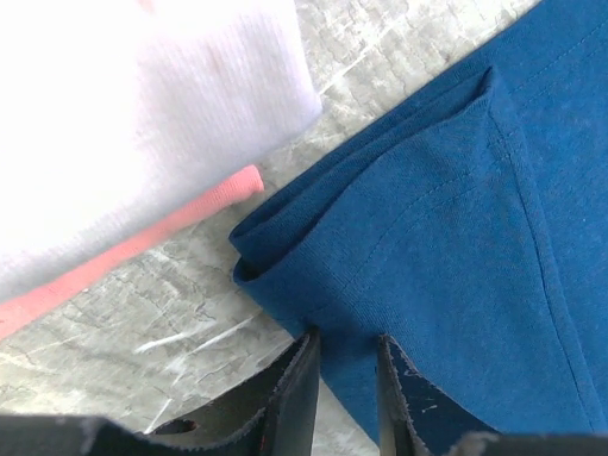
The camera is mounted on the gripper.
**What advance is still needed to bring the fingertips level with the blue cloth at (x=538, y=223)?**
Approximately 4.8 cm.

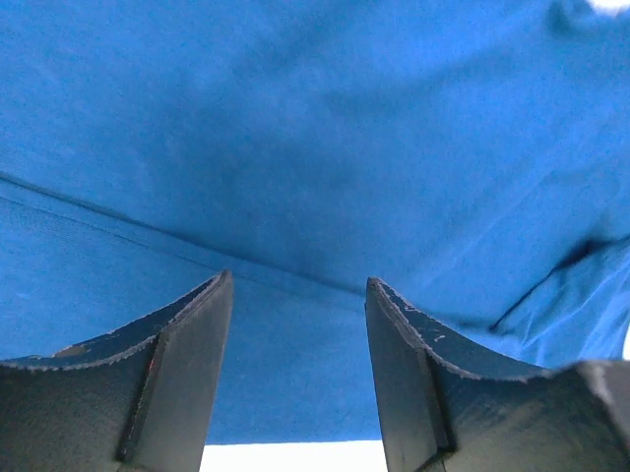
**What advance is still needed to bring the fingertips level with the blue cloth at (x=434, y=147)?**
Approximately 9.6 cm.

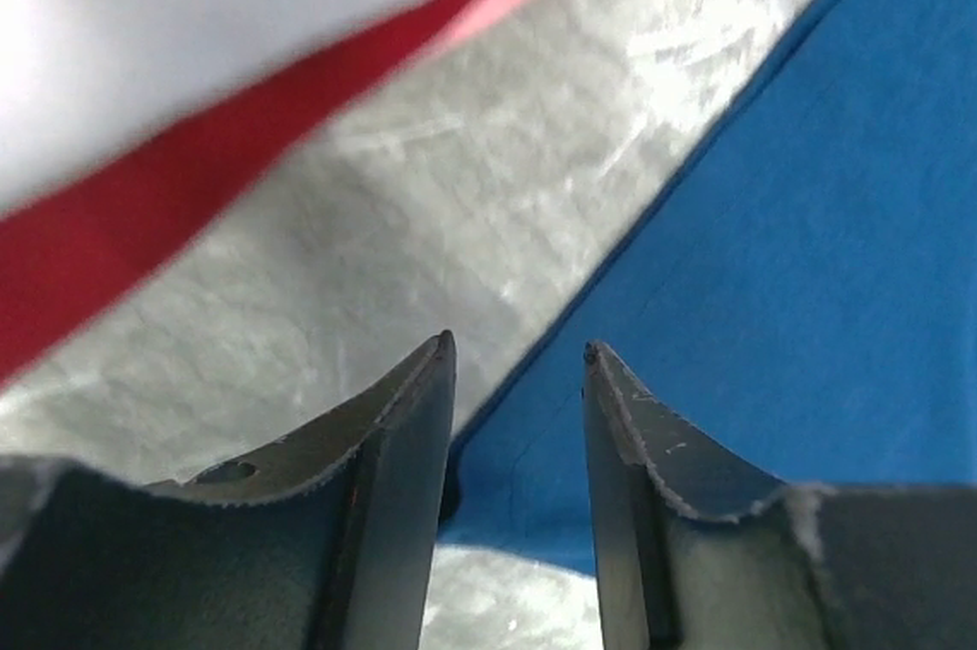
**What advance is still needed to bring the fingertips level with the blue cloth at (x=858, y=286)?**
Approximately 7.4 cm.

